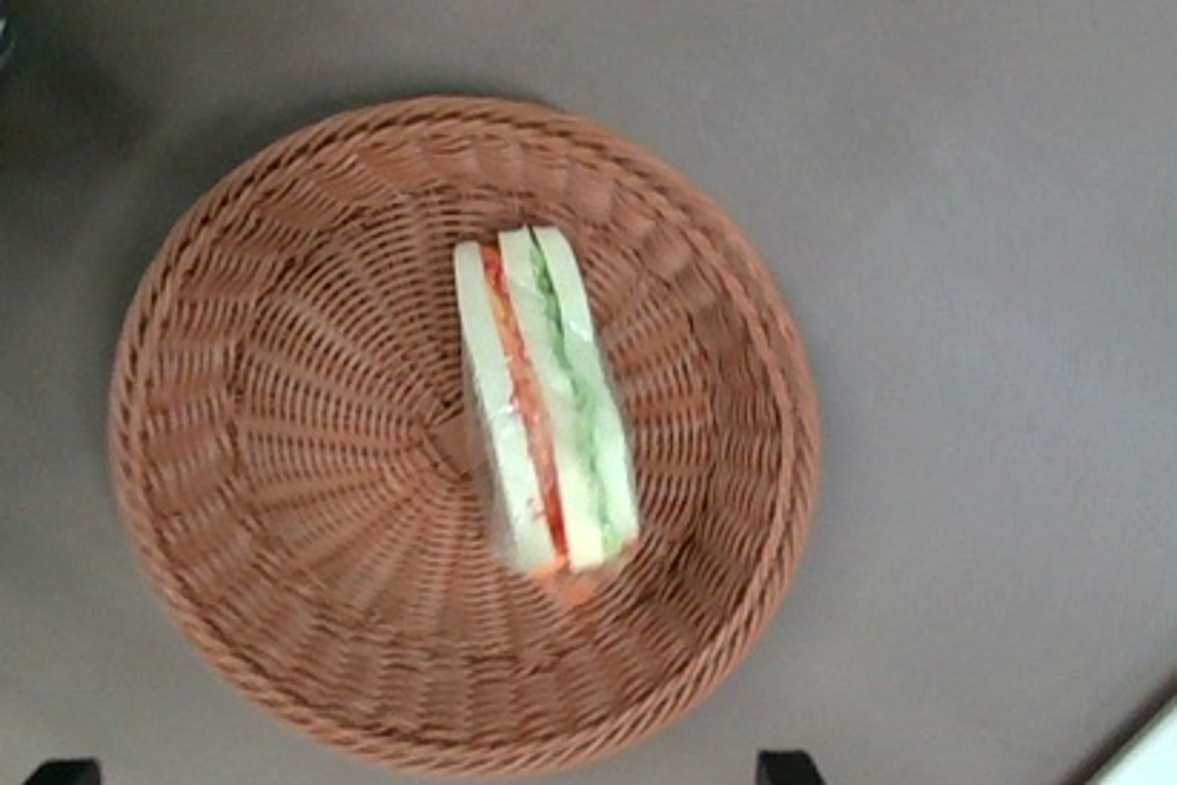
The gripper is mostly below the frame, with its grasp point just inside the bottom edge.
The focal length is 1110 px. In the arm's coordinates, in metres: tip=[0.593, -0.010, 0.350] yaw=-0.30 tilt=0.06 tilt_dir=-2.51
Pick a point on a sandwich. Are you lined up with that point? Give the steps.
Sandwich: at (545, 402)
Going straight down, the gripper lands at: (570, 398)
Gap right in the image ~ -0.009 m
Gap up in the image ~ -0.002 m
Image right, in the arm's axes = (cos(yaw), sin(yaw)) = (cos(-0.30), sin(-0.30)) = (0.955, -0.296)
Image up, in the arm's axes = (-sin(yaw), cos(yaw)) = (0.296, 0.955)
Move = gap right * image right + gap up * image up = -0.009 * (0.955, -0.296) + (-0.002) * (0.296, 0.955) = (-0.009, 0.001) m
Goal = tip + move = (0.593, -0.010) + (-0.009, 0.001) = (0.584, -0.009) m
Distance to move = sqrt((-0.009)**2 + 0.001**2) = 0.009 m
Lined up (within 0.02 m)? 0.009 < 0.02, so yes
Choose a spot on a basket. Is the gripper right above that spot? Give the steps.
Basket: at (262, 528)
Going straight down, the gripper lands at: (570, 398)
Gap right in the image ~ -0.147 m
Gap up in the image ~ -0.080 m
Image right, in the arm's axes = (cos(yaw), sin(yaw)) = (cos(-0.30), sin(-0.30)) = (0.955, -0.296)
Image up, in the arm's axes = (-sin(yaw), cos(yaw)) = (0.296, 0.955)
Move = gap right * image right + gap up * image up = -0.147 * (0.955, -0.296) + (-0.080) * (0.296, 0.955) = (-0.164, -0.033) m
Goal = tip + move = (0.593, -0.010) + (-0.164, -0.033) = (0.429, -0.043) m
Distance to move = sqrt((-0.164)**2 + (-0.033)**2) = 0.167 m
Lined up (within 0.02 m)? 0.167 >= 0.02, so no
